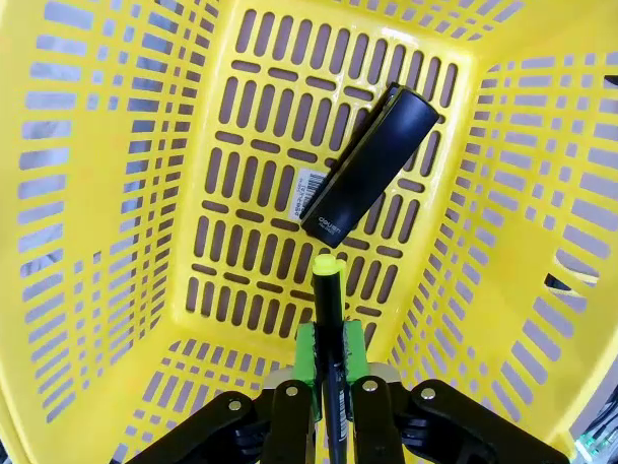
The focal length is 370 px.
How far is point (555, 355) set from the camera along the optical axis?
12.5 centimetres

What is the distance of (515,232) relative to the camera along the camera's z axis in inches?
6.81

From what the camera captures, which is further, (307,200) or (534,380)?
(307,200)

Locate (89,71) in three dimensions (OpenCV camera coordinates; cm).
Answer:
(-9.4, -7.0, 12.9)

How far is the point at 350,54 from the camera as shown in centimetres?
23.8

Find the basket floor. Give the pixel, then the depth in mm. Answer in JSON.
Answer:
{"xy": [254, 192], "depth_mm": 269}

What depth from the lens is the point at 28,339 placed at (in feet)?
0.43

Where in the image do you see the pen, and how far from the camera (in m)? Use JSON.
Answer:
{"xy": [327, 292], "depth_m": 0.139}

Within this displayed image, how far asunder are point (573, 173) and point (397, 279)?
172mm

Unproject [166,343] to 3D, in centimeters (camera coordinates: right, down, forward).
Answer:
(-11.5, 9.1, 27.4)

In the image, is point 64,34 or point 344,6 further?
point 344,6

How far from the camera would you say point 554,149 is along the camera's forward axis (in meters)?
0.15

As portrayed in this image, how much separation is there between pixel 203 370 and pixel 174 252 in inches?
3.75

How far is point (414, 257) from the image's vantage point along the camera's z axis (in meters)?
0.28

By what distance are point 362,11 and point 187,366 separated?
0.952 ft

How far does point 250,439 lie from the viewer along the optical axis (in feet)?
0.32

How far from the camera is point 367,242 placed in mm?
277

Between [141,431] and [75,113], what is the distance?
19.4 cm

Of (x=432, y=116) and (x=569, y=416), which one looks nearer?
(x=569, y=416)
